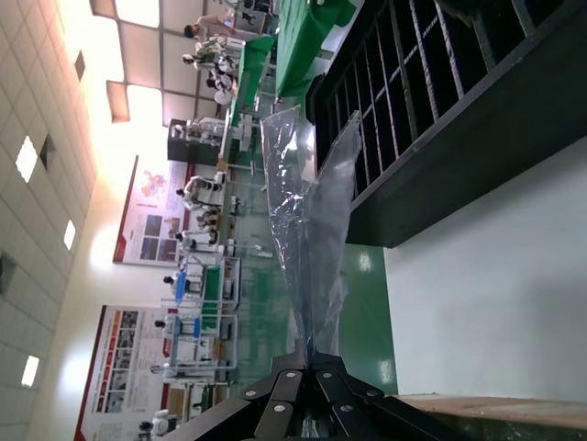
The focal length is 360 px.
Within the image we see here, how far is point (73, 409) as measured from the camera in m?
6.240

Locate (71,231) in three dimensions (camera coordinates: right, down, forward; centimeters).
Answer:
(-416.0, 23.1, 675.4)

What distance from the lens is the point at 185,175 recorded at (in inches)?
321.92

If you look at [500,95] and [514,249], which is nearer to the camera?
[500,95]

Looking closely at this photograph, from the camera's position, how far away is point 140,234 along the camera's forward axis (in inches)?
296.80

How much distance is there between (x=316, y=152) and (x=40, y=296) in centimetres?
682.2

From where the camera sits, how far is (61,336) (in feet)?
21.579

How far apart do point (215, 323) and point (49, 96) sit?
4473 millimetres

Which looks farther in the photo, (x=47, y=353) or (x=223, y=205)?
(x=47, y=353)

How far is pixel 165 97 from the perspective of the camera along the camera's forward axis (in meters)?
7.996

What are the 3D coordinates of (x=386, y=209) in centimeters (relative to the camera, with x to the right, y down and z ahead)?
(13.5, -1.3, 50.8)

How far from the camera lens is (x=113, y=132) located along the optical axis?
26.840 ft

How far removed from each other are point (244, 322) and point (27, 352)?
3.446 m

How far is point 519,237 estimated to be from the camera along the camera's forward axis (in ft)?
1.369

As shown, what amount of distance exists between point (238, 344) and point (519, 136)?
20.824ft

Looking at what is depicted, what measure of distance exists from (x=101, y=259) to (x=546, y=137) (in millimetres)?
8010

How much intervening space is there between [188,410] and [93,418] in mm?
2034

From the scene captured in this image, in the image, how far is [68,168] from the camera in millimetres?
6315

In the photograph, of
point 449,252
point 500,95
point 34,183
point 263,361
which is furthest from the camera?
point 34,183

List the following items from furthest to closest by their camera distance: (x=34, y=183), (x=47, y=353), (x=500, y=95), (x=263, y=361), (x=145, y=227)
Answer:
(x=145, y=227) → (x=47, y=353) → (x=34, y=183) → (x=263, y=361) → (x=500, y=95)

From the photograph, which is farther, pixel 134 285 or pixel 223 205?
pixel 134 285

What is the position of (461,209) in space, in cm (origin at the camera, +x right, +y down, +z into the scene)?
(24.3, -1.4, 51.0)

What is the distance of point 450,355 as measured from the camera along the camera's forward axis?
0.496m
